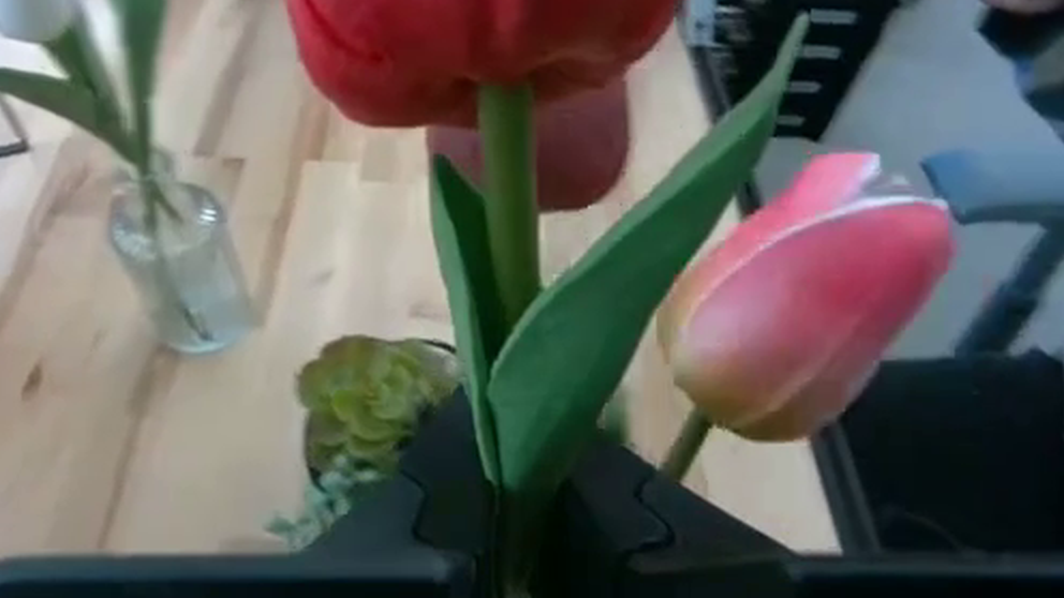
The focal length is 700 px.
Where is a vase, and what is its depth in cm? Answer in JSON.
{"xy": [168, 228], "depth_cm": 36.9}
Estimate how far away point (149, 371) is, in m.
0.426
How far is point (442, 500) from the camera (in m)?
0.067
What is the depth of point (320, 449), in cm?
31.9
